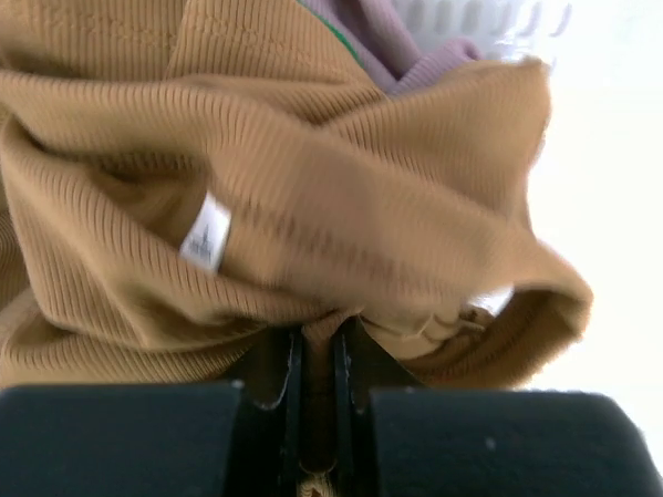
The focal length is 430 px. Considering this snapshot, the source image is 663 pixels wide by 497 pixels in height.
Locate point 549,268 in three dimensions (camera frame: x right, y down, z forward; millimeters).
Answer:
(55, 5, 108)

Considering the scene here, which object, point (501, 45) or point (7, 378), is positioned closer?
point (7, 378)

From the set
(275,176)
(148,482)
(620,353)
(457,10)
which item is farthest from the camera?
(620,353)

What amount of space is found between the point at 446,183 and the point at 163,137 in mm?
65

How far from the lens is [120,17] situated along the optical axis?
0.332 feet

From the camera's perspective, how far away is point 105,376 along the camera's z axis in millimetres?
111

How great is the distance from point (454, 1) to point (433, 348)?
0.121m

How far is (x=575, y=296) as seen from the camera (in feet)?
0.375

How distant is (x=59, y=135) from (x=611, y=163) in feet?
0.625

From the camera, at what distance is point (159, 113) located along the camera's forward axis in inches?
3.43

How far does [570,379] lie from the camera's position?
0.230 metres

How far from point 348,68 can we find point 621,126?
0.121 m

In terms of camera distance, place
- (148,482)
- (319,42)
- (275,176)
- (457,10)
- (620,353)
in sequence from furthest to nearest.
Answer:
(620,353), (457,10), (319,42), (275,176), (148,482)

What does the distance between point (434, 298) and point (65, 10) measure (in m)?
0.108

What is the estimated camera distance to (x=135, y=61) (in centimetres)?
10.3

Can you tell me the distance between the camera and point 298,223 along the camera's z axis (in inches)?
3.57

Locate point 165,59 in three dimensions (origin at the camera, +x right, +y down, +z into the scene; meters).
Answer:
(-0.040, -0.046, 0.104)

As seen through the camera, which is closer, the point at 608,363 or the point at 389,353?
the point at 389,353

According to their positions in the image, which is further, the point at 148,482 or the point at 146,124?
the point at 146,124

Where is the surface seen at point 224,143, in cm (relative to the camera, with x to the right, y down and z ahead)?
(-2.2, -2.1, 8.7)

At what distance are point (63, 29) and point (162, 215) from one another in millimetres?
50

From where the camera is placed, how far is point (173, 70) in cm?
10.1

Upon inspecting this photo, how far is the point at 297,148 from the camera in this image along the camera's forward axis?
0.087 m
